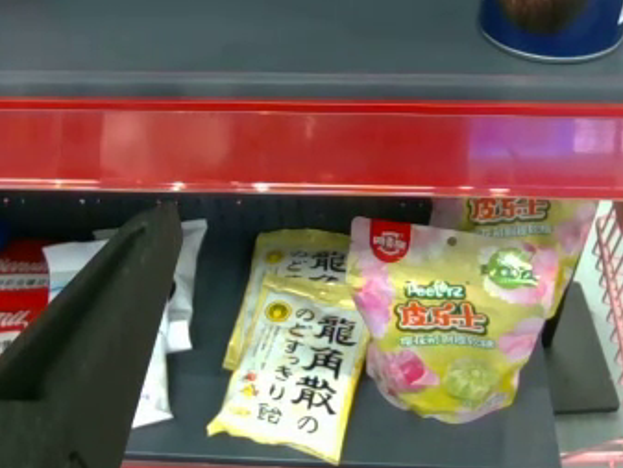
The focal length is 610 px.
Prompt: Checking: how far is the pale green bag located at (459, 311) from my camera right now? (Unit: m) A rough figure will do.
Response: 0.50 m.

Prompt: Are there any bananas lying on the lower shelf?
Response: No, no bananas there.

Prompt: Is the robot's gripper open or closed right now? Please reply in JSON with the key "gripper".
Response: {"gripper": "open"}

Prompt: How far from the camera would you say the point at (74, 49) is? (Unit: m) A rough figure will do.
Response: 0.28 m.

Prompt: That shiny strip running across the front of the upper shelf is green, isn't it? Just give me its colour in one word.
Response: Red

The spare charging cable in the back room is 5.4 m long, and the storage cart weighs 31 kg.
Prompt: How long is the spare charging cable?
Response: The spare charging cable is 5.4 m long.

